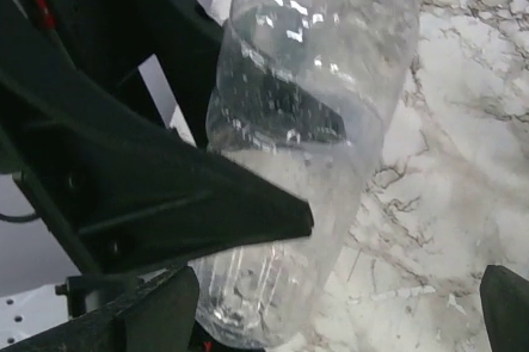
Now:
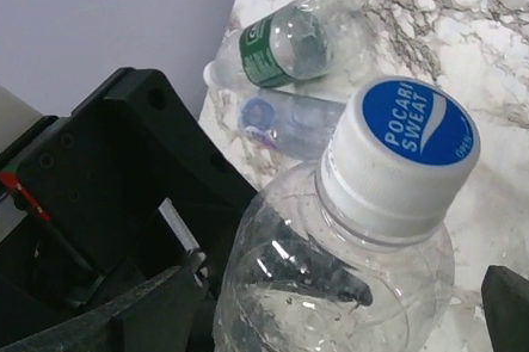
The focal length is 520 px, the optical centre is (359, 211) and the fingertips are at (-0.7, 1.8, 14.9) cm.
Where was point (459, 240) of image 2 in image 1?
[434, 230]
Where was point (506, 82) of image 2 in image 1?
[484, 76]
